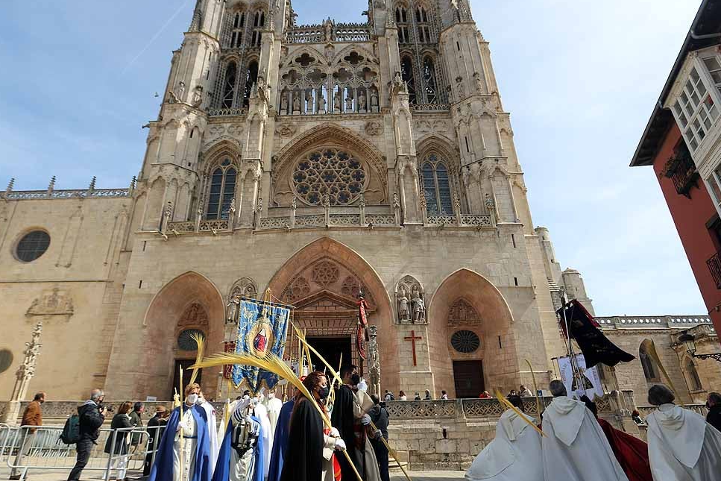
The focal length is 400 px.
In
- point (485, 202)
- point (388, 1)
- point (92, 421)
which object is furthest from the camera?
point (388, 1)

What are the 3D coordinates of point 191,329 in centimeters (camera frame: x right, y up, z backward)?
(-654, -348, -1522)

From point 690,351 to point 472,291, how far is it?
647cm

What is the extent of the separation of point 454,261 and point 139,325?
11.8 meters

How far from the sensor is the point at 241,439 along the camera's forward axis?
472 cm

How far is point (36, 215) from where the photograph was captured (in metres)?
18.4

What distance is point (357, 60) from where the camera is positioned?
23146mm

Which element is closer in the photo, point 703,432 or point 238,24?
point 703,432

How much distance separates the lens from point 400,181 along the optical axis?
669 inches

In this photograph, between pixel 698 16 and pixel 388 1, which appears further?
pixel 388 1

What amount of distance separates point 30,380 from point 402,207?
15.8 m

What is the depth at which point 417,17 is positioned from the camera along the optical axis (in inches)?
1032

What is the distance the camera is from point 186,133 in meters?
18.6

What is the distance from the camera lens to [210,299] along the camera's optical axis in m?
15.0

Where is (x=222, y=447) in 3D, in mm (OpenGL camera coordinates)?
(-1785, -2685, -5019)

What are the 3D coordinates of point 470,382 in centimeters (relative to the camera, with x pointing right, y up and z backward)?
(399, -518, -1448)

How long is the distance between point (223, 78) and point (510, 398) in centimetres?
2275

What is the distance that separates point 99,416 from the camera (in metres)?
5.33

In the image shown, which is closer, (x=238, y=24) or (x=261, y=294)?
(x=261, y=294)

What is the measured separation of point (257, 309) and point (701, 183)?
39.1 ft

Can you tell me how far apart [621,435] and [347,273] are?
11.3 meters

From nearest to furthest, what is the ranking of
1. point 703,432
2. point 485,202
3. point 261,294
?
point 703,432, point 261,294, point 485,202

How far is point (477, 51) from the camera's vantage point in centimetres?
2094
